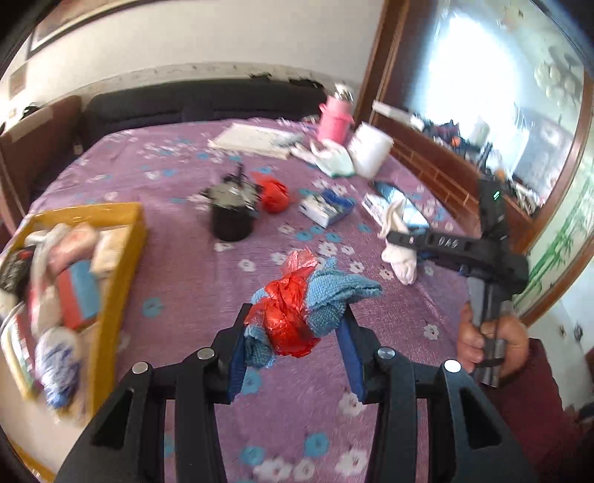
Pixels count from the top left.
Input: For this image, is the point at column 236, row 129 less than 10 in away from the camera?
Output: no
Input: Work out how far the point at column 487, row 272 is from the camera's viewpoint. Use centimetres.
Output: Around 15.8 cm.
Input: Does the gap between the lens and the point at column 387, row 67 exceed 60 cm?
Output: yes
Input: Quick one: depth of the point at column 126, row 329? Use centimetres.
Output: 16.3 cm from the camera.
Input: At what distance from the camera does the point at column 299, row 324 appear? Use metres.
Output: Depth: 0.097 m.
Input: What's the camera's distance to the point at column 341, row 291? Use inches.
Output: Looks like 4.0 in.
